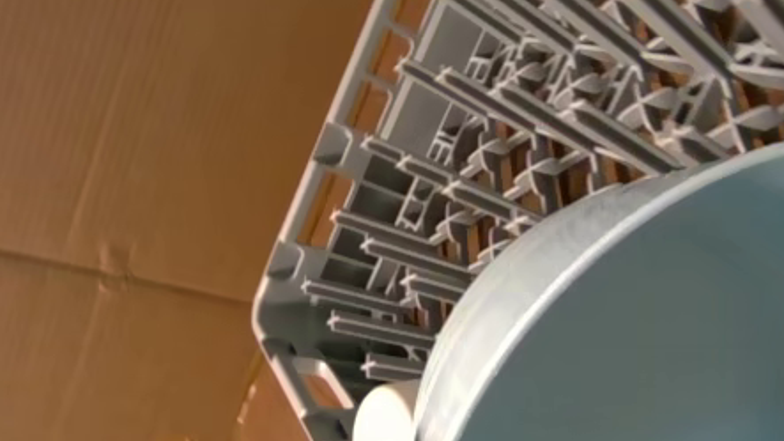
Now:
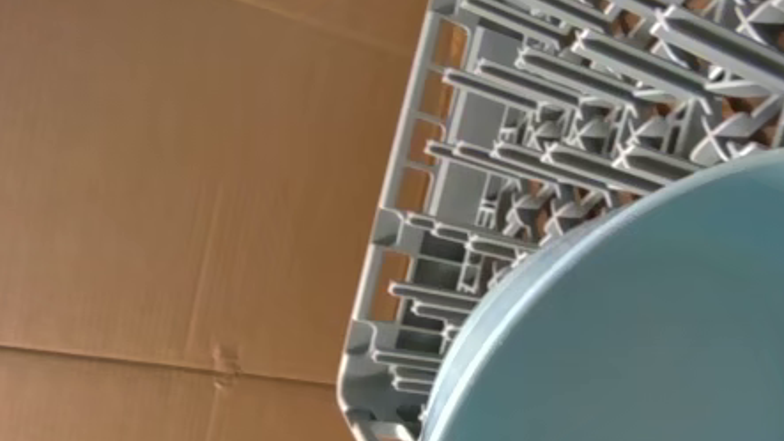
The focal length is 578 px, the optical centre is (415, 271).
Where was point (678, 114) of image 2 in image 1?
[692, 89]
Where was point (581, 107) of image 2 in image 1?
[575, 54]
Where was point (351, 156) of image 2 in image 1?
[287, 50]
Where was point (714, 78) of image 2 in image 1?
[740, 59]
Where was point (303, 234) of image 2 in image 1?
[221, 131]
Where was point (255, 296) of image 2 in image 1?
[157, 193]
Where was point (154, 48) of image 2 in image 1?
out of view
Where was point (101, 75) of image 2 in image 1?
out of view
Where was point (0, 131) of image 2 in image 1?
out of view
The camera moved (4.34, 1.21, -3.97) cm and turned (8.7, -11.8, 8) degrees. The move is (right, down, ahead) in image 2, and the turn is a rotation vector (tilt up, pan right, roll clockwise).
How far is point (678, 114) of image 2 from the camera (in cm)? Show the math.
Match in image 1: (692, 89)
Lens distortion: small
Corrected for the turn = (692, 89) rotated by (-8.7, 11.8, -8) degrees = (814, 117)
Shift in x = 814 − 678 = 136 px
Pixels from centre = 814 − 415 = 399 px
Depth = (focal length × move right − pixels from centre × move ahead) ÷ shift = (578 × 4.34 − 399 × (-3.97)) ÷ 136 = (2508.52 − (-1584.03)) ÷ 136 = 4092.55 ÷ 136 = 30.1 cm
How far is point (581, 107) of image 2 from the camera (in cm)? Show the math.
Match in image 1: (575, 54)
Lens distortion: small
Corrected for the turn = (575, 54) rotated by (-8.7, 11.8, -8) degrees = (673, 108)
Shift in x = 673 − 581 = 92 px
Pixels from centre = 673 − 415 = 258 px
Depth = (focal length × move right − pixels from centre × move ahead) ÷ shift = (578 × 4.34 − 258 × (-3.97)) ÷ 92 = (2508.52 − (-1024.26)) ÷ 92 = 3532.78 ÷ 92 = 38.4 cm
